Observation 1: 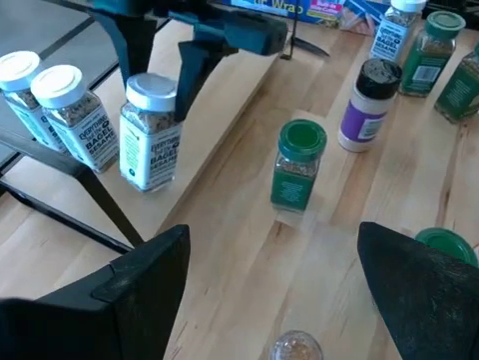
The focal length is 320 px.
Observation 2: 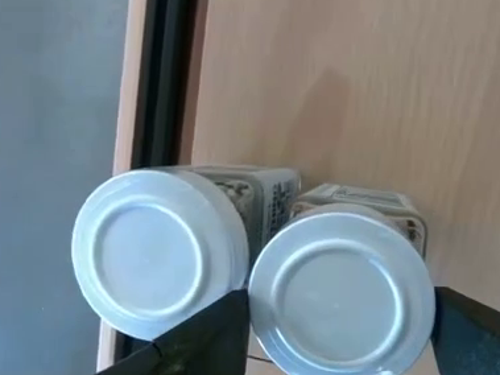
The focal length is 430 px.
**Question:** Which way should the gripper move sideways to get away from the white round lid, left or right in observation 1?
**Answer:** right

